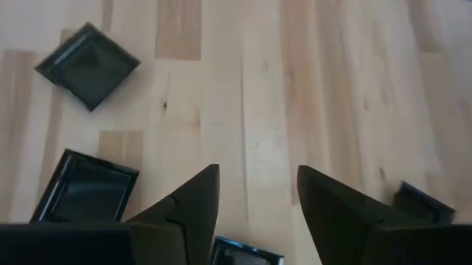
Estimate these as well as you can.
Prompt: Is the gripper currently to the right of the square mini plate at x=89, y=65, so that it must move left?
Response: Yes

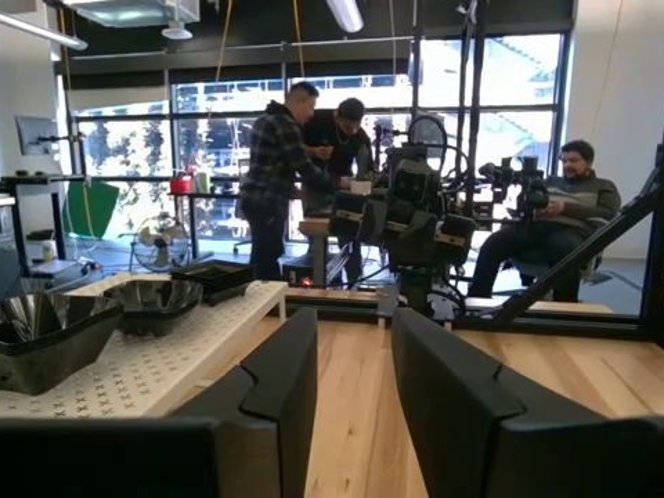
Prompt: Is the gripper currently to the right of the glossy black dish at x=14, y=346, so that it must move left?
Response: Yes

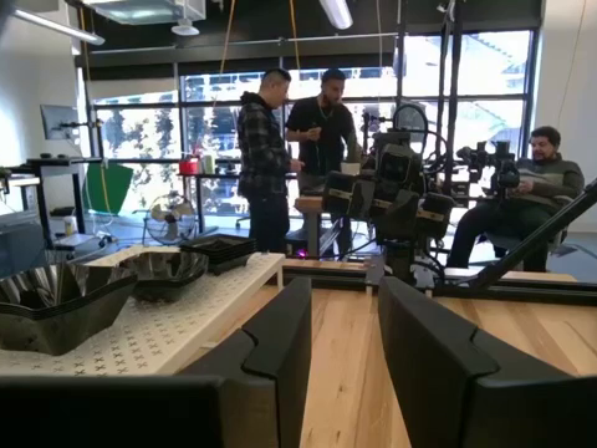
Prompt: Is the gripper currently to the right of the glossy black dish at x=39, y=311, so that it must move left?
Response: Yes

